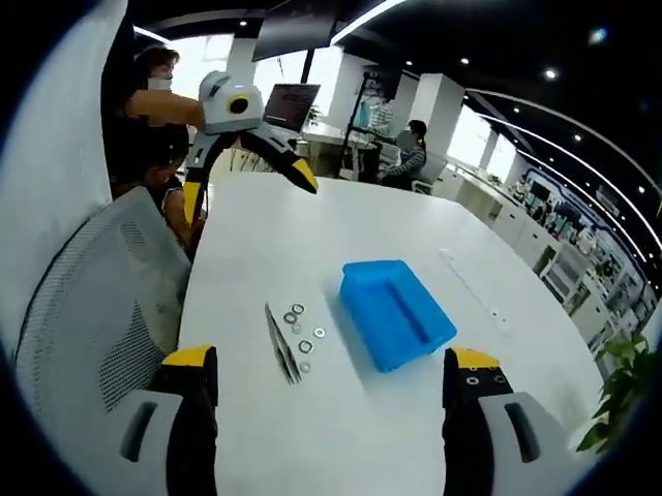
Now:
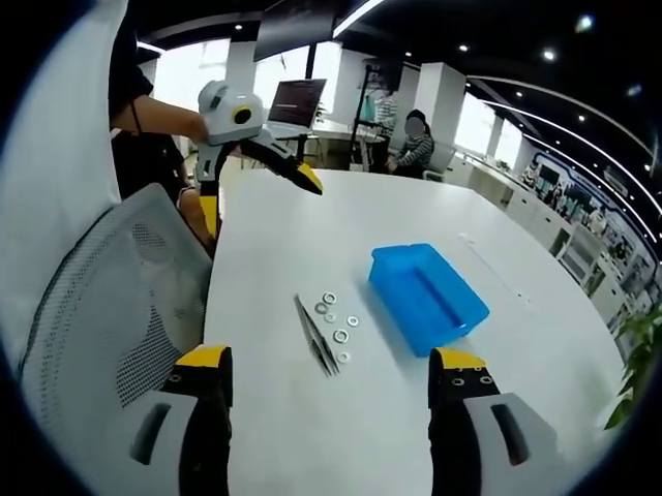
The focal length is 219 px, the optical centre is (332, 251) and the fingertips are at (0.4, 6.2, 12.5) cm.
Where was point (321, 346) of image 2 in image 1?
[286, 355]
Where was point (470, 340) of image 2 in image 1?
[435, 358]
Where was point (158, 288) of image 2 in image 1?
[141, 286]
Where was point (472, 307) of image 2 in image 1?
[439, 325]
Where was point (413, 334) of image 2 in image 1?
[378, 348]
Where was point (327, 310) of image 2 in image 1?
[295, 320]
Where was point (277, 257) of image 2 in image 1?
[254, 264]
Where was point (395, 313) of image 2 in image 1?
[361, 327]
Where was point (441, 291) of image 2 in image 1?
[411, 307]
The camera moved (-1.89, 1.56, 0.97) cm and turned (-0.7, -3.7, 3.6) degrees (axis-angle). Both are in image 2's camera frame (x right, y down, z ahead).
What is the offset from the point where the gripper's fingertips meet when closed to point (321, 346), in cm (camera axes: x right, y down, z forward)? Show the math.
Same point in image 1: (286, 355)
Lens distortion: too large to triangulate
Depth by eye ≈ 23.9 cm
Right of the camera ≈ -1.3 cm
Down from the camera ≈ 11.1 cm
From the fingertips = (right, down, depth) − fingertips = (-1.3, 11.1, 23.9) − (0.4, 6.2, 12.5) = (-1.7, 4.9, 11.4) cm
Between the fingers? no
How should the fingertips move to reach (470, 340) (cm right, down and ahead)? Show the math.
Same point in image 1: (435, 358)
Lens distortion: too large to triangulate
Depth by eye ≈ 26.2 cm
Right of the camera ≈ 20.7 cm
Down from the camera ≈ 13.4 cm
From the fingertips = (right, down, depth) − fingertips = (20.7, 13.4, 26.2) − (0.4, 6.2, 12.5) = (20.3, 7.2, 13.7) cm
Between the fingers? no
